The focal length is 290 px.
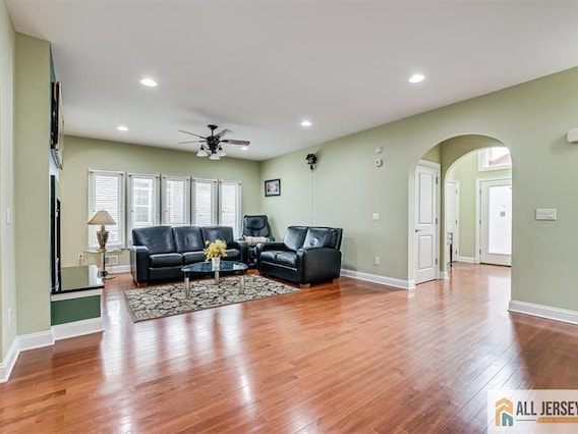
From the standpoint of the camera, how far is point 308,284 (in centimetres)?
494

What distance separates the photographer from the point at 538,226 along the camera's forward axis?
3.37 metres

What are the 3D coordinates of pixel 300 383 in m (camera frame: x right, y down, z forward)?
(0.08, 1.17, 2.07)

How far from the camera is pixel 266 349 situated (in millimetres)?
2592

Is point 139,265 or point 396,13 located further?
point 139,265

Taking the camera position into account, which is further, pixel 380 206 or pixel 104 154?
pixel 104 154

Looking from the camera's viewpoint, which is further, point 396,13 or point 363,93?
point 363,93

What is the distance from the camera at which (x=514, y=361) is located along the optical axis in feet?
7.75

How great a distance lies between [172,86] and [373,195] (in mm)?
3559

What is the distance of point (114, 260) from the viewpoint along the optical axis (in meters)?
6.17

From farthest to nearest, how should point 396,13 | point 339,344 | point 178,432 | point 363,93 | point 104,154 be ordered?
point 104,154, point 363,93, point 339,344, point 396,13, point 178,432

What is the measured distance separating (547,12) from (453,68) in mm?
892

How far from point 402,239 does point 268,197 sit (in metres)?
4.21

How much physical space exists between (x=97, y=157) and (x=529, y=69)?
713 centimetres

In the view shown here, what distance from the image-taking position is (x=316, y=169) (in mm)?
6494

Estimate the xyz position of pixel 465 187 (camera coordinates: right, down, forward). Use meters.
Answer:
(4.55, -0.75, 7.52)

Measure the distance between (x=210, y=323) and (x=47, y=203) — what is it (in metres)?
1.91

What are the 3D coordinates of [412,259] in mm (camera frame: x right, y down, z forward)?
(2021, 689, 4783)

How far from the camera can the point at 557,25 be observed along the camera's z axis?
2.40m

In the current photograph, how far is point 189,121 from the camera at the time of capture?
4.89 m

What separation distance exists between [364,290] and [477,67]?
323 cm

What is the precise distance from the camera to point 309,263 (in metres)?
4.87

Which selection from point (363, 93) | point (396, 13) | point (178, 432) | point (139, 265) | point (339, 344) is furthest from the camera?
point (139, 265)
